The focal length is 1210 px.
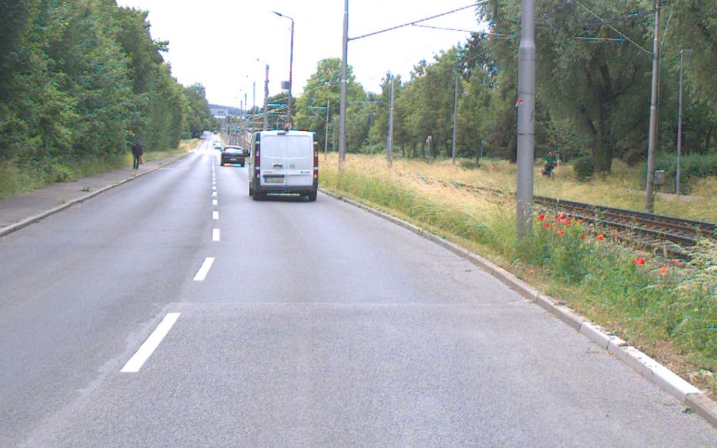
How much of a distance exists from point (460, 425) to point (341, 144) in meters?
36.1

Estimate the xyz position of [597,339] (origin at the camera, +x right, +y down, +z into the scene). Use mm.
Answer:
(1941, 894, 9847)

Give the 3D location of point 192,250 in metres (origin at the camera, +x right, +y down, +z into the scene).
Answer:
(-2.46, 0.37, 18.28)

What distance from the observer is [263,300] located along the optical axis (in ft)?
41.2

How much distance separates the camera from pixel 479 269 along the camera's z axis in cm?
1570

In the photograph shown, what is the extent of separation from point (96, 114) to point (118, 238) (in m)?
33.2

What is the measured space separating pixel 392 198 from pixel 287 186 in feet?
14.7

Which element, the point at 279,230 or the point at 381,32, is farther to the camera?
the point at 381,32

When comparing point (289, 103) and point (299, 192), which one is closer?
point (299, 192)

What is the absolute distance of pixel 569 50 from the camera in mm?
67042

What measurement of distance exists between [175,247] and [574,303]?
8.87 m

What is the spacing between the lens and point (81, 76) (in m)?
49.5

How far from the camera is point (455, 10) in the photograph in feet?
141

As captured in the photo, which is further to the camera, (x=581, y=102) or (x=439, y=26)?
(x=581, y=102)

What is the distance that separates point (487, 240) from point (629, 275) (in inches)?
217

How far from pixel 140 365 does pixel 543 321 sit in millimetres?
3861

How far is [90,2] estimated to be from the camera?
176ft

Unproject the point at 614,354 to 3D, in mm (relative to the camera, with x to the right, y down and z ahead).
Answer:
(1933, 936, 9174)

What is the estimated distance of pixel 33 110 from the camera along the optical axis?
38029 millimetres

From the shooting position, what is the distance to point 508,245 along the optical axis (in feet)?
56.6

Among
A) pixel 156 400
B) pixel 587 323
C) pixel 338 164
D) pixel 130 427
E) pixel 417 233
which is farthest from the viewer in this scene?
pixel 338 164

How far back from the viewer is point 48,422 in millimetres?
7020

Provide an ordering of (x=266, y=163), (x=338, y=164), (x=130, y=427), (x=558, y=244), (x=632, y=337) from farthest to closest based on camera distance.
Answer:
(x=338, y=164)
(x=266, y=163)
(x=558, y=244)
(x=632, y=337)
(x=130, y=427)
